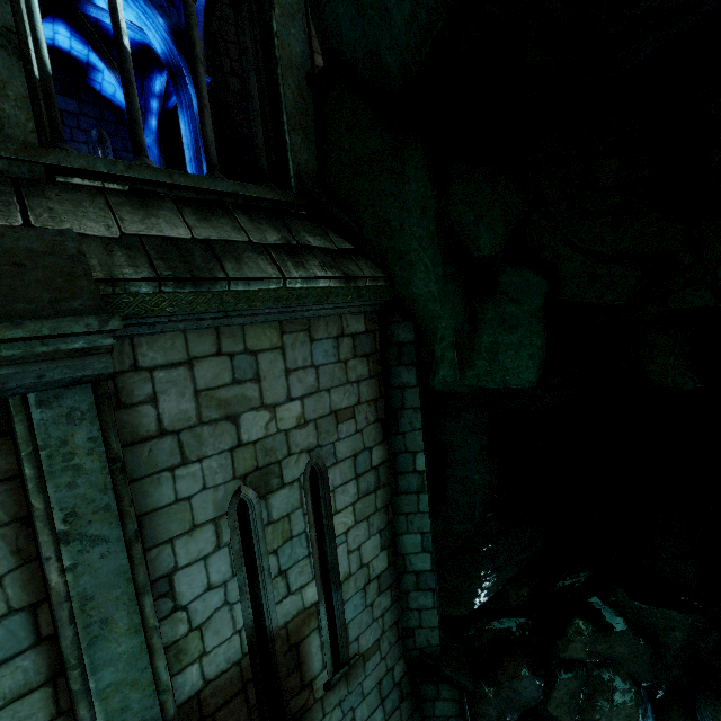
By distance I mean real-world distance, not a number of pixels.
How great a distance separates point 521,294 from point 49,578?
5.43 meters

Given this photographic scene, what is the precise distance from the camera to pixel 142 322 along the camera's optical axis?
10.2 feet

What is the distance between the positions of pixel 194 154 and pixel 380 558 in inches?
313

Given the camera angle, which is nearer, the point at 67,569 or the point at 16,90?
the point at 67,569

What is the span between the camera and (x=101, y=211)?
10.8ft

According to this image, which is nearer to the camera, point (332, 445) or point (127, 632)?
point (127, 632)

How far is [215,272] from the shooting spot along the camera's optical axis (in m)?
3.48

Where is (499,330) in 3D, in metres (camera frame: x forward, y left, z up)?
(5.04, -1.94, 0.42)

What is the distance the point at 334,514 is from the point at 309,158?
4954 millimetres

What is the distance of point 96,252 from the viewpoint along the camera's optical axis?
9.71ft

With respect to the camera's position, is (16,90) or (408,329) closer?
(16,90)

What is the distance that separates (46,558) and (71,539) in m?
0.15

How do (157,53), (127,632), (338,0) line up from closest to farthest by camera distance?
(127,632) < (338,0) < (157,53)

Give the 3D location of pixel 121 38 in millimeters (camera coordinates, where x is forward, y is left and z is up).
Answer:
(3893, 2585, 3473)

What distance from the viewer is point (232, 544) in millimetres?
3842

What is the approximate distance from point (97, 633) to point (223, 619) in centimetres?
150

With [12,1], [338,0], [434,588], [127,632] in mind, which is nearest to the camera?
[127,632]

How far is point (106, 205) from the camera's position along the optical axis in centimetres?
335

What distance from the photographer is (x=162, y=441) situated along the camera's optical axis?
3.36 m

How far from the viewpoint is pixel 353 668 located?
16.8ft

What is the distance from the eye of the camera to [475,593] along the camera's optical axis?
9.52 meters

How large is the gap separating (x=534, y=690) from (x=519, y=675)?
65cm

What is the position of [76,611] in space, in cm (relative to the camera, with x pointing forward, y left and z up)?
(251, 198, -174)
